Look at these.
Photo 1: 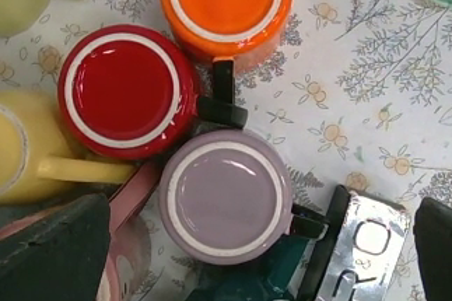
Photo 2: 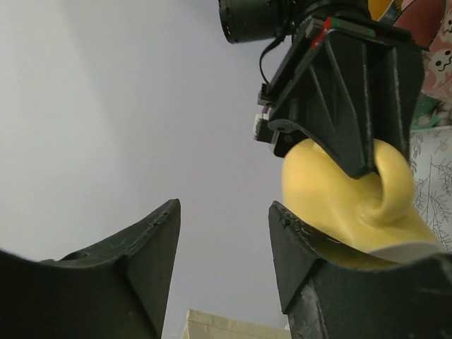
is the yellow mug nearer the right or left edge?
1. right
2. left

1

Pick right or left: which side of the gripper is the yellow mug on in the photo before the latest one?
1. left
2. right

1

